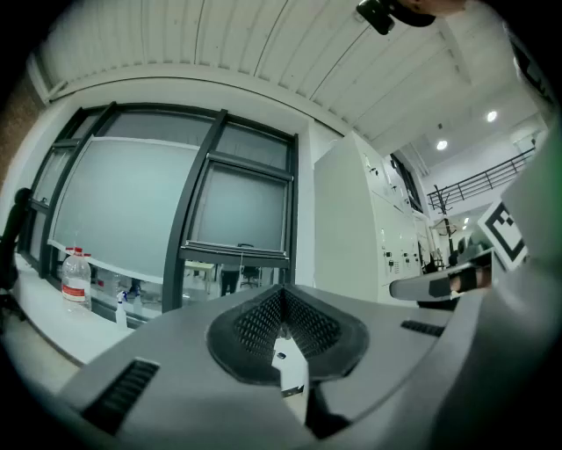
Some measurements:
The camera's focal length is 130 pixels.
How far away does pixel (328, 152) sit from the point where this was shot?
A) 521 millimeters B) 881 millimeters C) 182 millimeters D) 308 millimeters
B
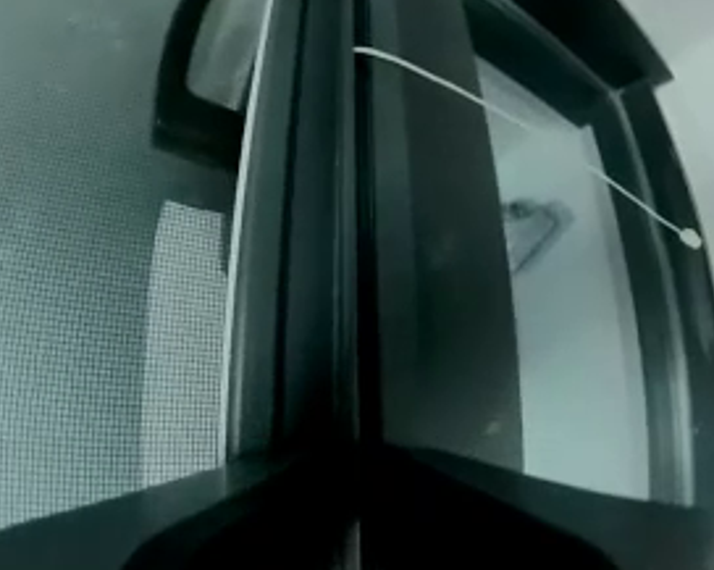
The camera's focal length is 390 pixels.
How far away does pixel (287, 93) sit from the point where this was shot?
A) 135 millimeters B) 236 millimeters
A
